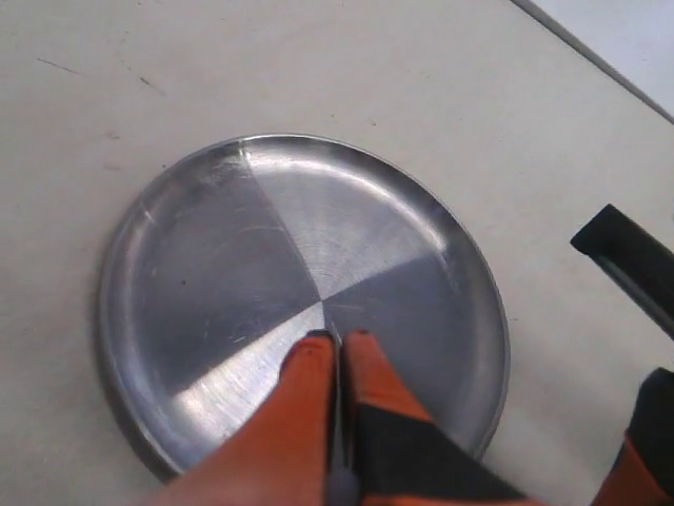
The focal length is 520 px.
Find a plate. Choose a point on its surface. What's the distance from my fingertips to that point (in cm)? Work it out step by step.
Where the fingertips would meet: pixel (342, 367), depth: about 12.0 cm
Plate: pixel (268, 239), depth: about 34.9 cm
Ahead = object depth - fingertip depth = 34.9 - 12.0 = 22.9 cm
Right of the fingertips: about -4.7 cm
Down from the fingertips: about -2.5 cm
Straight-line distance = sqrt(ahead^2 + right^2 + down^2) = sqrt(22.9^2 + (-4.7)^2 + (-2.5)^2) = 23.5 cm
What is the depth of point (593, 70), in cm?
61.9
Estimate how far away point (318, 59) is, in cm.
46.9
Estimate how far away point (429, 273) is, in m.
0.377
